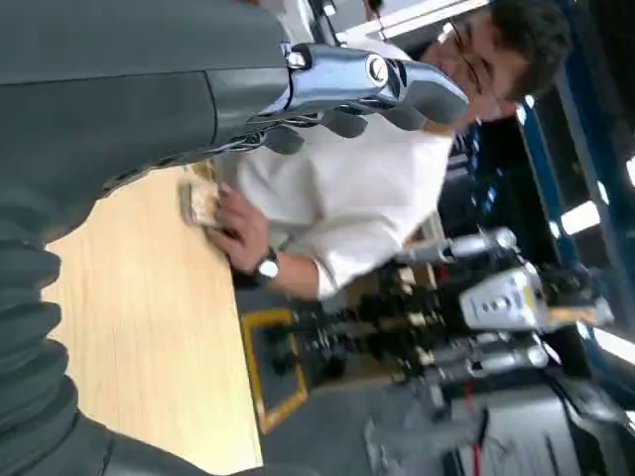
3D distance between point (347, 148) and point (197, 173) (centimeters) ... 23.8
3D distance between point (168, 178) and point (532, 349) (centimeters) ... 164.4
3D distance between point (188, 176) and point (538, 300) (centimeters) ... 147.9
